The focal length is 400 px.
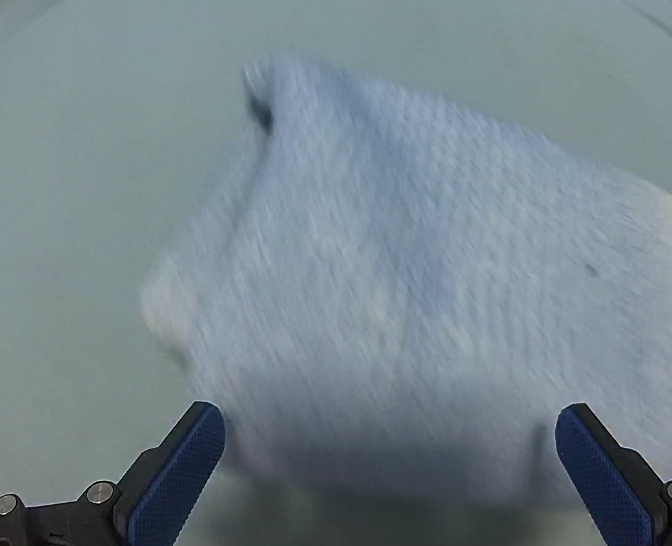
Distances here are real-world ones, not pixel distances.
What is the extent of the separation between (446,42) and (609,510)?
340 mm

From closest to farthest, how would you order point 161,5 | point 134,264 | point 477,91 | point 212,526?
point 212,526, point 134,264, point 477,91, point 161,5

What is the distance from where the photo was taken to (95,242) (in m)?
0.218

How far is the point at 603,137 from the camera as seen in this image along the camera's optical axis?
0.255 metres

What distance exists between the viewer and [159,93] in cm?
26.1

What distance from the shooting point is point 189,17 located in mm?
306

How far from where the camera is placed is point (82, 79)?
0.951ft

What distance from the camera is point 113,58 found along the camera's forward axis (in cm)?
29.7

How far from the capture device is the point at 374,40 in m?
0.282

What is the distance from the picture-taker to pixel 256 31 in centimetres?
28.5

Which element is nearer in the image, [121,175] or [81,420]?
[81,420]

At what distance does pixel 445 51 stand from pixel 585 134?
0.134 metres

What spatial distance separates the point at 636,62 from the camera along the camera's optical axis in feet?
1.029

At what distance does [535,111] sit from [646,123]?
0.139 m

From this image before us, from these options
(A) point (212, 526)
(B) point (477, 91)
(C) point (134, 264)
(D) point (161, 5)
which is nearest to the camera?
(A) point (212, 526)

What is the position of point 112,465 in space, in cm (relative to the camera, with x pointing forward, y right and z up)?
(17.0, -12.5, -10.0)

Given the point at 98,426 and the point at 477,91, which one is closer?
the point at 98,426

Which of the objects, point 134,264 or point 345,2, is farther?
point 345,2

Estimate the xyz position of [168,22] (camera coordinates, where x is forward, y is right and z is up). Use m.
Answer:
(0.309, -0.174, 0.244)

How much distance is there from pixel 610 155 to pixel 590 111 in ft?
0.158

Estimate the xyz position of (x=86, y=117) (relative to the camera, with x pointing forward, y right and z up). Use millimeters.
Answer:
(268, -216, 130)

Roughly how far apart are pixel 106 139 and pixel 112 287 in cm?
12.6

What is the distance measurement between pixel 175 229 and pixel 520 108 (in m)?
0.257
